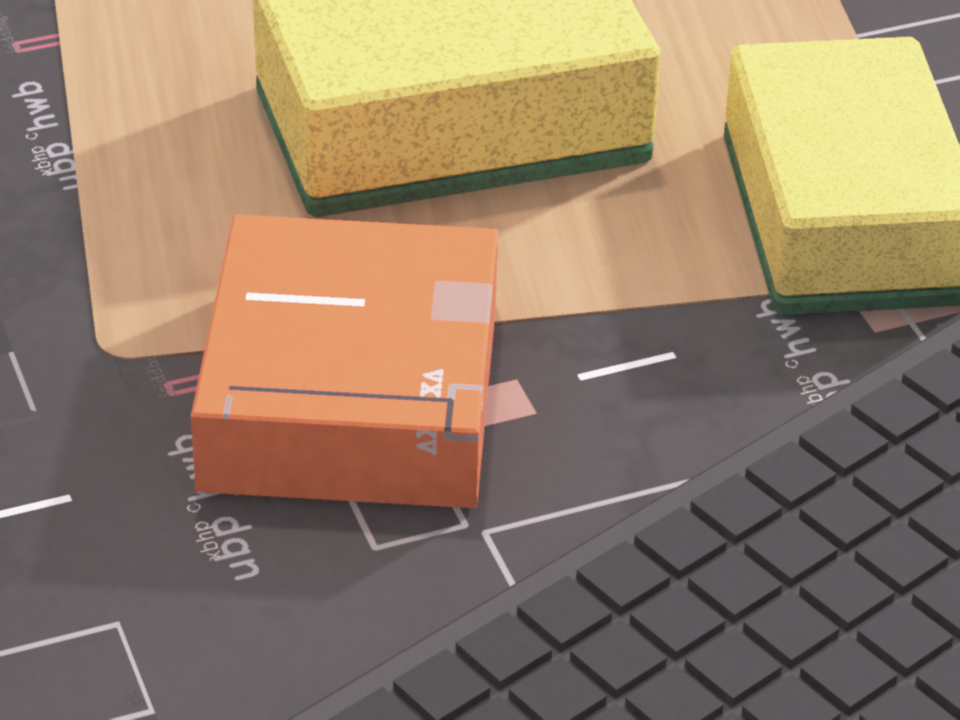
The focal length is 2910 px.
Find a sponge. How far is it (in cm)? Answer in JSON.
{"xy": [451, 94], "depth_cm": 81.4}
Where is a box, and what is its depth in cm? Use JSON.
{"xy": [347, 362], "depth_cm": 74.0}
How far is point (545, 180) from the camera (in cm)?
84.4
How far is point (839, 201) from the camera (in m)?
0.785
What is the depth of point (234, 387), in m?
0.732
